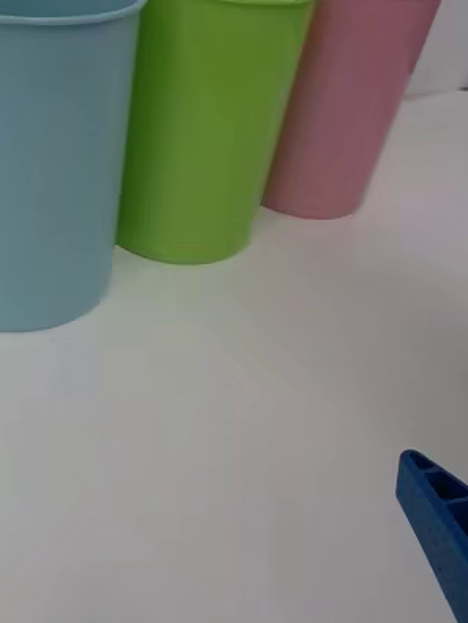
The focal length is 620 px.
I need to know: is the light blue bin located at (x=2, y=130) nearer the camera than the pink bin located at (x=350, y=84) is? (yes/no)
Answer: yes
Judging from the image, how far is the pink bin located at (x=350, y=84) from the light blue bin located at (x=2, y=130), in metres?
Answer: 0.335 metres
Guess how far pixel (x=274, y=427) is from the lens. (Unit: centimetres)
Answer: 41.4 centimetres
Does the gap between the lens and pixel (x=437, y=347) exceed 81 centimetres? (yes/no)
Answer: no
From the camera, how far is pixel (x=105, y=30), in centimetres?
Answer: 31.6 centimetres
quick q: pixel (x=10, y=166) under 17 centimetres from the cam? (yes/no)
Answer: no
